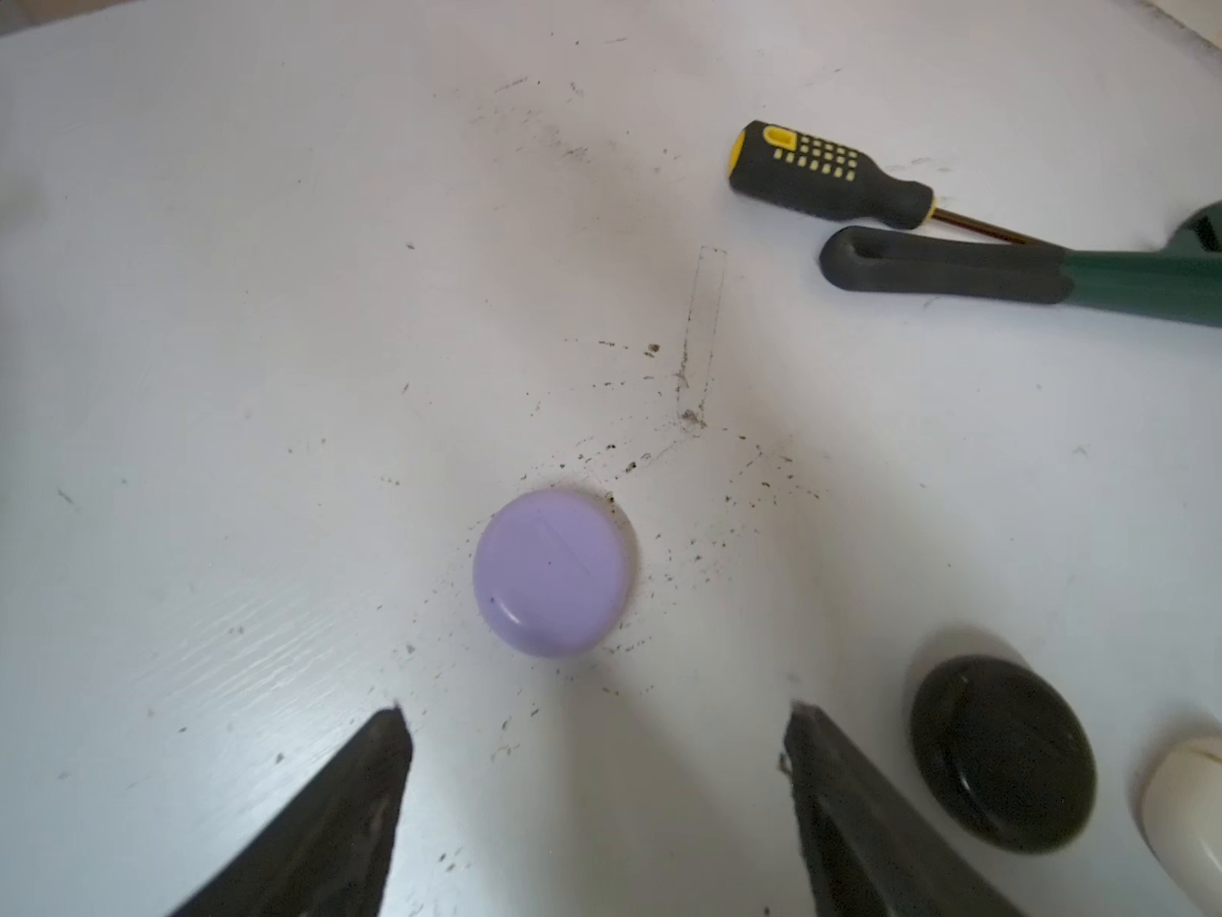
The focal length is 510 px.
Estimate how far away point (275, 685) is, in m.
0.157
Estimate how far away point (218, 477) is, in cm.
17.9
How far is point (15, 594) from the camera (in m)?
0.162
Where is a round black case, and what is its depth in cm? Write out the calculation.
Pixel: (999, 755)
Edges: (946, 810), (1060, 696)
Apparent size = √((1060 - 946)² + (810 - 696)²) = 161 px
Physical size ≈ 4.8 cm
Distance = focal length × physical size / apparent size = 510 × 4.8 / 161 = 15.2 cm
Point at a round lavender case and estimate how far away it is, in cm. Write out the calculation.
Pixel: (554, 571)
Edges: (473, 571), (635, 571)
Apparent size = 635 - 473 = 162 px
Physical size ≈ 5.0 cm
Distance = focal length × physical size / apparent size = 510 × 5.0 / 162 = 15.7 cm
